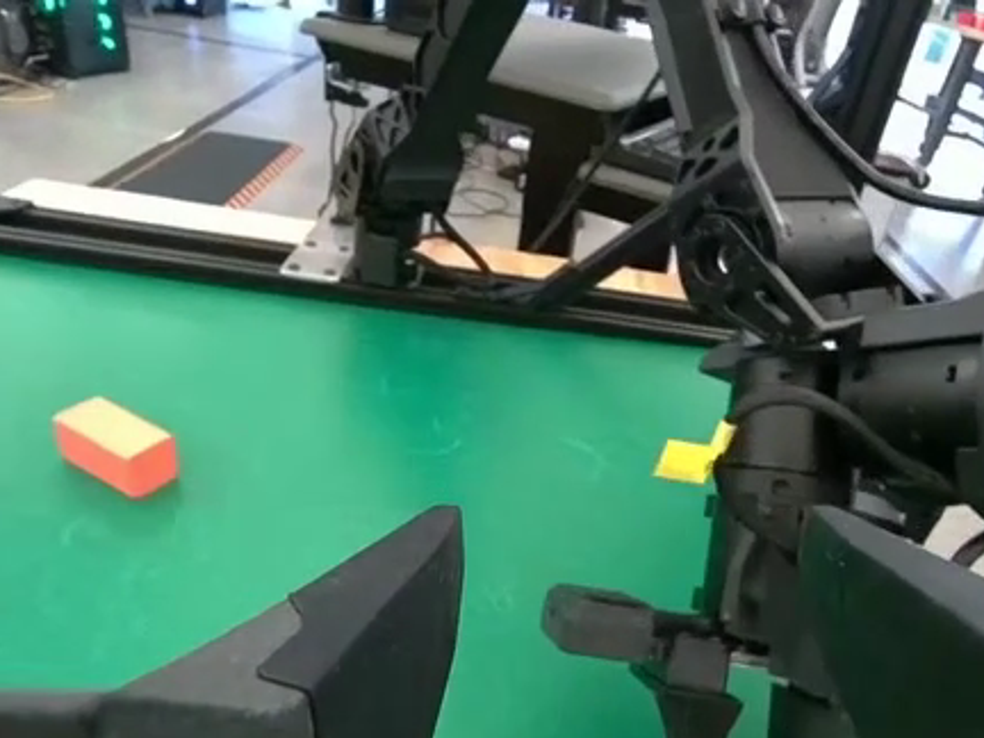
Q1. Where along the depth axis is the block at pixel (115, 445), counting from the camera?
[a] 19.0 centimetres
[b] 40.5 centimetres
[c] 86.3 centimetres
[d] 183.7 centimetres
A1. b

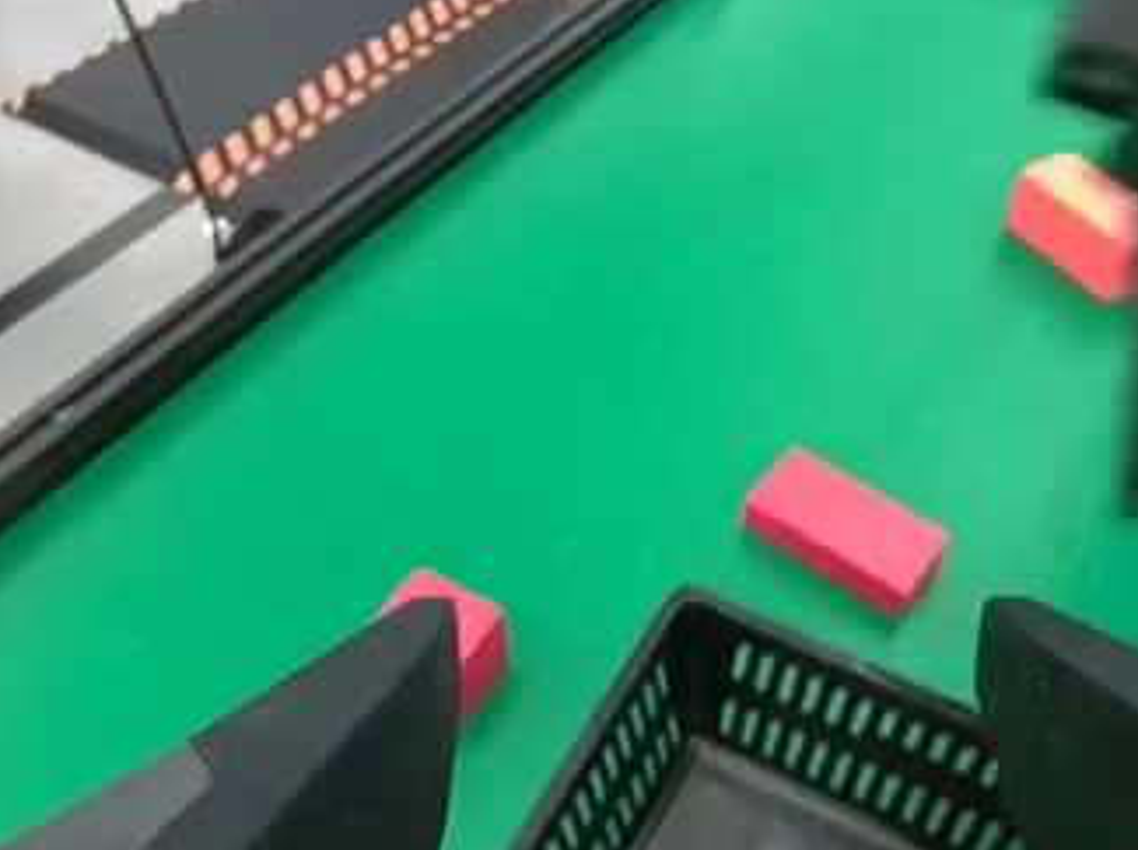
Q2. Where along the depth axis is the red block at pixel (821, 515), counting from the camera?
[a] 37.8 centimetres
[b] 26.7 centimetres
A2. a

